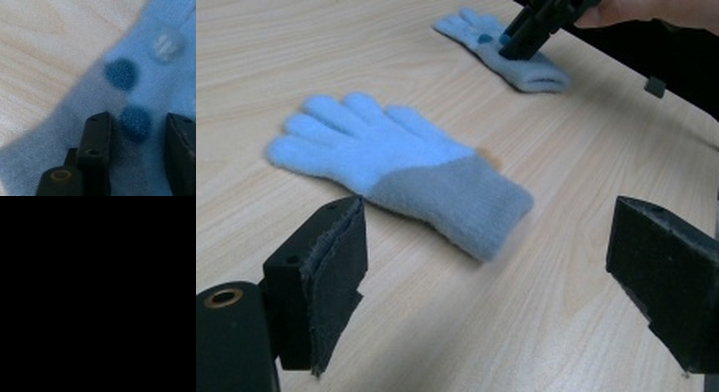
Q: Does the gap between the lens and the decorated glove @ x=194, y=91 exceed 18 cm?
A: No
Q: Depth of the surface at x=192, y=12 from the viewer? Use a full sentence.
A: In this image, the depth of the surface at x=192, y=12 is roughly 10.8 cm.
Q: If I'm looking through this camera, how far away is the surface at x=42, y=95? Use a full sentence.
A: The estimated depth of the surface at x=42, y=95 from the camera is 11.5 cm.
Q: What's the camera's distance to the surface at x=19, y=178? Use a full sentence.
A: The distance between the lens and the surface at x=19, y=178 is 10.1 cm.
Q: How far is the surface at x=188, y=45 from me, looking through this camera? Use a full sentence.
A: Along the camera's viewing axis, the surface at x=188, y=45 is 10.5 cm out.
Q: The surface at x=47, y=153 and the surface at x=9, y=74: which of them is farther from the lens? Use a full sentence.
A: Of the two, the surface at x=47, y=153 and the surface at x=9, y=74, the farther is the surface at x=9, y=74.
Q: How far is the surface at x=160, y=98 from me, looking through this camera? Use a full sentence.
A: Seen from the camera, the surface at x=160, y=98 lies at a depth of 10.6 cm.
